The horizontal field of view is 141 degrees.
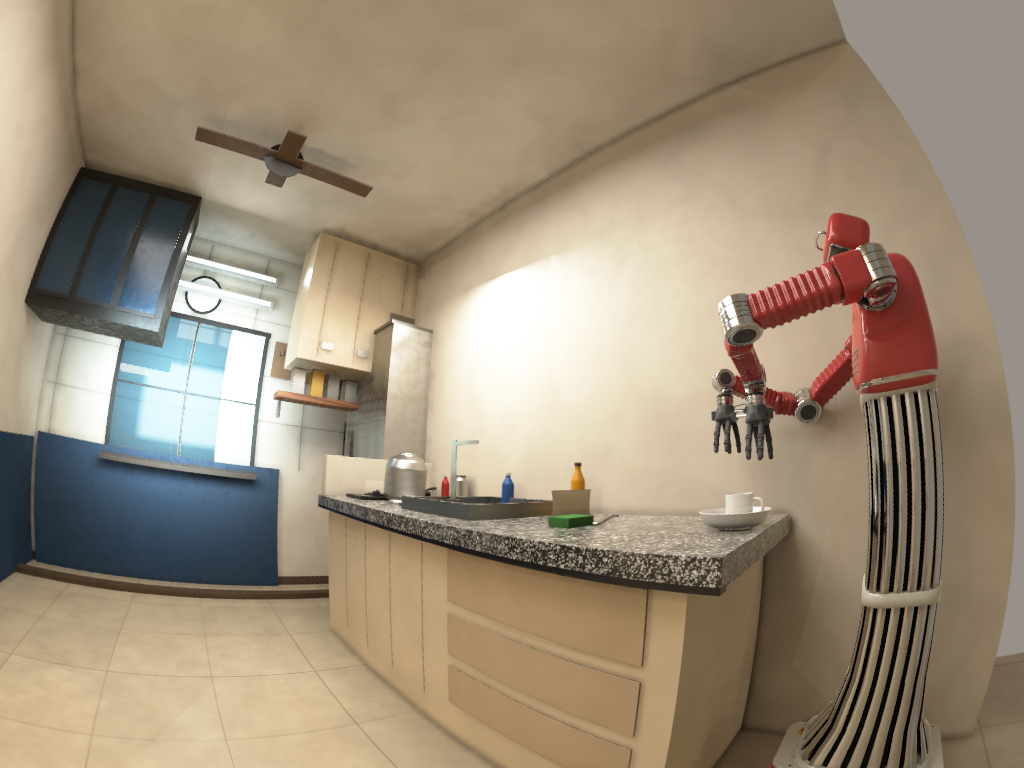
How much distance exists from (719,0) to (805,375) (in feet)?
5.507

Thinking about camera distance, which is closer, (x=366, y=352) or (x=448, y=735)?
(x=448, y=735)

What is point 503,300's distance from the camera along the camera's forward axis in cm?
264.7

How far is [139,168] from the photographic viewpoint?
6.138ft

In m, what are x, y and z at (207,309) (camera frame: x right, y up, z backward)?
(-2.638, 0.645, -2.890)

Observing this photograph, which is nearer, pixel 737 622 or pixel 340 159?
pixel 737 622

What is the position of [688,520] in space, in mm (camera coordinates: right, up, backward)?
(642, -497, -1364)

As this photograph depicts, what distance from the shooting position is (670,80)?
5.386ft

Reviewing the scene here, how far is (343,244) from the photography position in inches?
124.01

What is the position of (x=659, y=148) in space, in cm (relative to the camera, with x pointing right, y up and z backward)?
(79.2, 126.5, -188.9)

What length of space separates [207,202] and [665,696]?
3.916 metres

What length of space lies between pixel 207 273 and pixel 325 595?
9.763 feet

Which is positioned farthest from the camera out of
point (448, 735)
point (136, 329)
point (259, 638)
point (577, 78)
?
point (136, 329)

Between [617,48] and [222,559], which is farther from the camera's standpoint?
[222,559]

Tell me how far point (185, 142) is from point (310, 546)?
3.402 meters

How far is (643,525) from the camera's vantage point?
1.306m

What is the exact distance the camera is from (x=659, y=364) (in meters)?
1.750

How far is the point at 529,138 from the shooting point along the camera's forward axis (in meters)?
2.175

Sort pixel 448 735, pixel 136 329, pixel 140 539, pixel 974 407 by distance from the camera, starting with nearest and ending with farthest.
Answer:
pixel 974 407 → pixel 448 735 → pixel 136 329 → pixel 140 539

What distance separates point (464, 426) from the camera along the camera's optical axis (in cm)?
272.7

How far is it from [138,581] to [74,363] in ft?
5.936

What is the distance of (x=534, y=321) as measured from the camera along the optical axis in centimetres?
239.6

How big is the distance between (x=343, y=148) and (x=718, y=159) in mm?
2160
